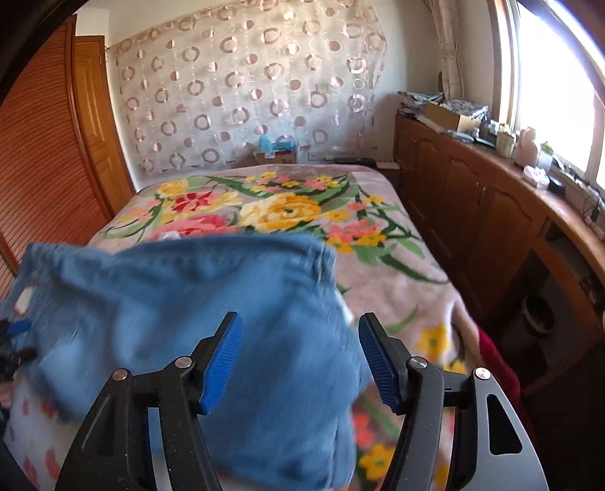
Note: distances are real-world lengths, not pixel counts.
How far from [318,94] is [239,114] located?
0.588 m

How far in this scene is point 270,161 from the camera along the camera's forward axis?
153.9 cm

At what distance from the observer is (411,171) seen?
56.36 inches

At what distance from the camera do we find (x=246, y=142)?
160.8cm

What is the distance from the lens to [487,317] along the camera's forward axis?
2.590ft

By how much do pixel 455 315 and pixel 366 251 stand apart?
1.003ft

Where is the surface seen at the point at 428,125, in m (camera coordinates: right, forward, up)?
(0.777, 1.103, 0.818)

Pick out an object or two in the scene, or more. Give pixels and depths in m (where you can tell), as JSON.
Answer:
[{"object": "jeans", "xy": [197, 321]}, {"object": "patterned curtain", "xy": [246, 87], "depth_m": 1.315}, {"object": "floral blanket", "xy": [287, 212], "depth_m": 0.834}, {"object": "wooden louvred door", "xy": [42, 159]}, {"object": "wooden cabinet run", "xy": [473, 212], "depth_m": 0.886}]

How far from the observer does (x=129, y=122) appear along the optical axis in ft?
4.286

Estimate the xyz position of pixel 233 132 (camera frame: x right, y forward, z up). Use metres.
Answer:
(-0.508, 1.540, 0.958)

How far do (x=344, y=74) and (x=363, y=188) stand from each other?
1.029m

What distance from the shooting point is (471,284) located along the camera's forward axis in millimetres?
927

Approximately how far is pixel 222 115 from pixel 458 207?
5.454ft

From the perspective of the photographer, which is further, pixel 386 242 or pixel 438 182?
pixel 438 182

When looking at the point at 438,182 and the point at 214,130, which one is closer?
the point at 438,182

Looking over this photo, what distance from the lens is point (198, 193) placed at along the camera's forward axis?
100.6 cm

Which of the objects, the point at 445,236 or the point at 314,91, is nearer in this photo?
the point at 445,236

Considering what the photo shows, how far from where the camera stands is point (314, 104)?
142.8 cm
